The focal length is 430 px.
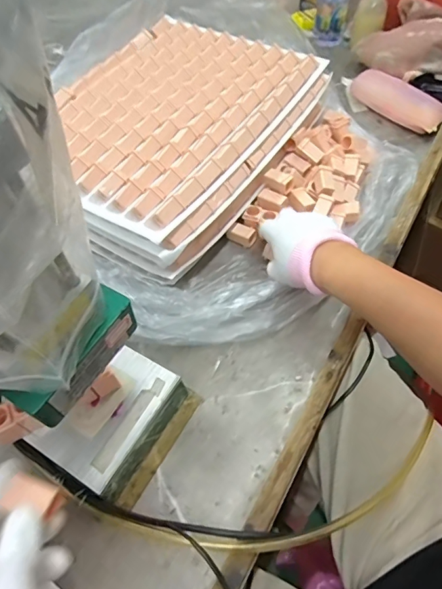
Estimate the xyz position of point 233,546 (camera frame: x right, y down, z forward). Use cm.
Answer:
(1.0, 20.5, 35.1)

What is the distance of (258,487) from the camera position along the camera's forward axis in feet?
1.322

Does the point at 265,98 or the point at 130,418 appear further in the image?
the point at 265,98

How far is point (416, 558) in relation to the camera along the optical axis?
41.2 cm

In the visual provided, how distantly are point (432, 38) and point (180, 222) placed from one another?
522mm

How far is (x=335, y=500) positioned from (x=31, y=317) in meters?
0.410

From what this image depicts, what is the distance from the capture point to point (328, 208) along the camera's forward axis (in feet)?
1.787

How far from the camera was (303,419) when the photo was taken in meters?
0.411

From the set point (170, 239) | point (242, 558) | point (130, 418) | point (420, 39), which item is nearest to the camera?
point (242, 558)

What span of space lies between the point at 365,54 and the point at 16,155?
70.7 centimetres

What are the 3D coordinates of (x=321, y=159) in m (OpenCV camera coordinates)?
(0.135, -0.182, 0.581)

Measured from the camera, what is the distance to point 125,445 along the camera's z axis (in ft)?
1.266

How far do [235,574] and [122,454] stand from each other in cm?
13.3

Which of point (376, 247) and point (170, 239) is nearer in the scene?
point (170, 239)

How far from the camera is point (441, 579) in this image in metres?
0.372

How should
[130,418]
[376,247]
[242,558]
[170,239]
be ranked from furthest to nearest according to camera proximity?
[376,247], [170,239], [130,418], [242,558]

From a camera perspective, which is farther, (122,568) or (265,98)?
(265,98)

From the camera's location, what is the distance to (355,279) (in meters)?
0.398

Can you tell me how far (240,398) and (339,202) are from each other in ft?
0.944

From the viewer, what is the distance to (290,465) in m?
0.391

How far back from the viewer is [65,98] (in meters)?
0.603

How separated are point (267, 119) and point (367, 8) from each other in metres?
0.380

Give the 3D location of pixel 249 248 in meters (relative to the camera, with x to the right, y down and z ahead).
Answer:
(0.037, -0.059, 0.557)
